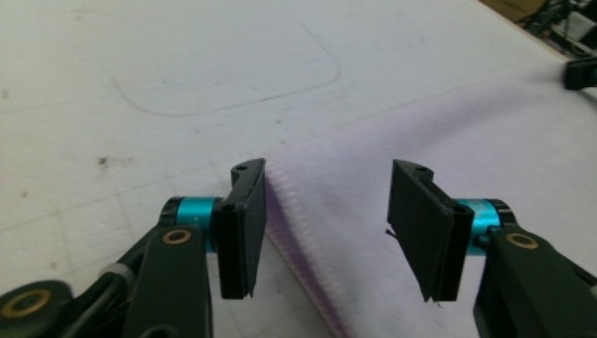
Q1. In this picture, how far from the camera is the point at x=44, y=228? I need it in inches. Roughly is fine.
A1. 4 inches.

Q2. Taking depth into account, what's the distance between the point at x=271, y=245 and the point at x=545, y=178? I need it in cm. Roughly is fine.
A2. 20 centimetres.

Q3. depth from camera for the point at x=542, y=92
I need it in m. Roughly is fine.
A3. 0.29 metres.

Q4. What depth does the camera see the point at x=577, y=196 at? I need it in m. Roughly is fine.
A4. 0.20 metres.

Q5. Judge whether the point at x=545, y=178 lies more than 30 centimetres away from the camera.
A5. No.

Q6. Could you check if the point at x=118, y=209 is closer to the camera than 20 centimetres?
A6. Yes.

